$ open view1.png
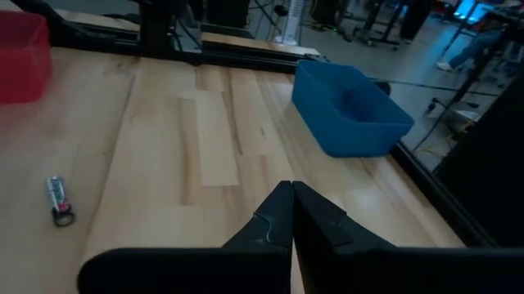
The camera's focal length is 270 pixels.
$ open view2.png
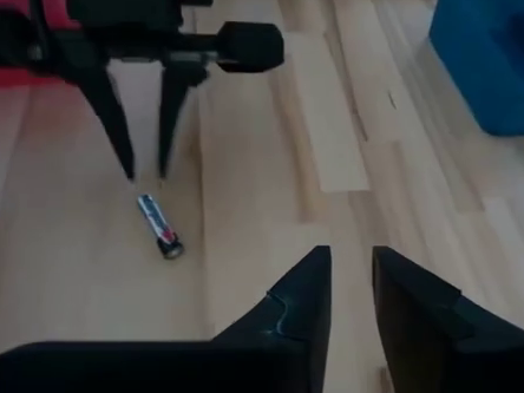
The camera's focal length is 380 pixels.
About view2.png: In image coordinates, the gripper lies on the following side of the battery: right.
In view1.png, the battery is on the left.
